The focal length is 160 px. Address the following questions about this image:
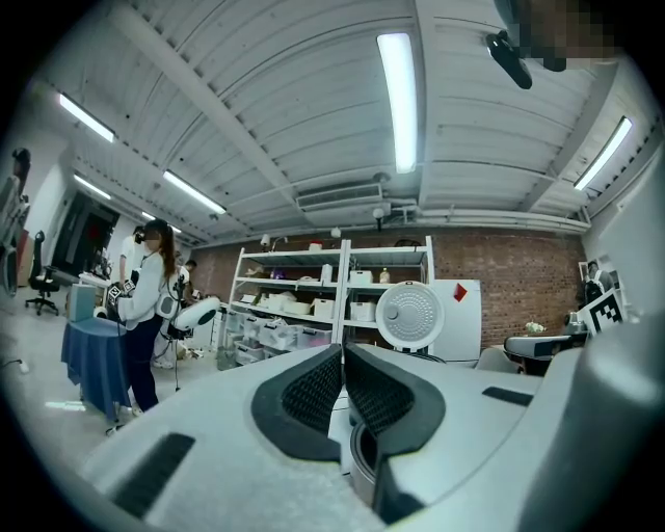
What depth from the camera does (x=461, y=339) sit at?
1.245 metres

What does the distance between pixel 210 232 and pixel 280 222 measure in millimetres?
2745

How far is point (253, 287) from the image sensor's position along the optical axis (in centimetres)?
298.2

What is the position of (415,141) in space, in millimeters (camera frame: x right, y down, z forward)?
(646, -1056, 1046)

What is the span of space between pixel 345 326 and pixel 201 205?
12.559 ft

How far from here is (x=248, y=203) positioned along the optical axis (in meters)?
2.696

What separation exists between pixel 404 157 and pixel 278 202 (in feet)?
7.292

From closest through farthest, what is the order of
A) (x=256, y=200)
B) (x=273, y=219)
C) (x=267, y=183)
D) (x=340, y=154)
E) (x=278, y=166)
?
(x=340, y=154) < (x=278, y=166) < (x=267, y=183) < (x=256, y=200) < (x=273, y=219)

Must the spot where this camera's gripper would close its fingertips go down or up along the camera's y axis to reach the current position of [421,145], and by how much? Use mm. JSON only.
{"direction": "up", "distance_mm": 1325}

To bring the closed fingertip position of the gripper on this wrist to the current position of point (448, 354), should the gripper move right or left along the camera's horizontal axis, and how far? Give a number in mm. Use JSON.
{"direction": "right", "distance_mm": 1074}

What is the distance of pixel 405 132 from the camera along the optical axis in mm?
986

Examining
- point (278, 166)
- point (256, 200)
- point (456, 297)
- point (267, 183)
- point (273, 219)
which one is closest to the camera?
point (456, 297)

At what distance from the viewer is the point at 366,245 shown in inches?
99.62

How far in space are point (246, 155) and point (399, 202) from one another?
6.819 feet

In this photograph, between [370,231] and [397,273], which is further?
[370,231]

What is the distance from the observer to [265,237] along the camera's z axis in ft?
8.354

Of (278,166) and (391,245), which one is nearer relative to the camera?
(278,166)

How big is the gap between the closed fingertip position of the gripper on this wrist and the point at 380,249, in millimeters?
1760

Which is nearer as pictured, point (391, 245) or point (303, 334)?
point (303, 334)

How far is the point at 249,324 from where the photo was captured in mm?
1922

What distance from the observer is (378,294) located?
220.9 centimetres

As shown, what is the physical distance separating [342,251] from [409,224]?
121.4cm

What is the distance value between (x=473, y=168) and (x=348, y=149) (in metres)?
1.620

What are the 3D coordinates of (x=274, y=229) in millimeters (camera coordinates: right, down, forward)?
(-1424, -838, 3328)

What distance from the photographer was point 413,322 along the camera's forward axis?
55.7 cm

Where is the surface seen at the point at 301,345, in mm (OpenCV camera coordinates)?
(-425, 918, 1688)

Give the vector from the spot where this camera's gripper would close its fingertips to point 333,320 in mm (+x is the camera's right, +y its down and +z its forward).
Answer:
(-70, 554, 1596)
